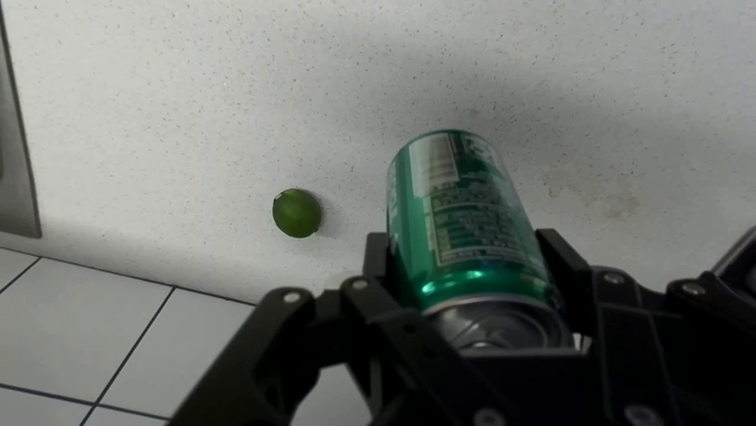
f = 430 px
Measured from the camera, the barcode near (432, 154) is 17.5 centimeters away.
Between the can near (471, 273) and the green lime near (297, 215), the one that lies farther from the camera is the green lime.
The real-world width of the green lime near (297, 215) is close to 6.0 centimeters.
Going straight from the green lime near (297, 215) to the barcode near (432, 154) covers 38.6 centimeters.
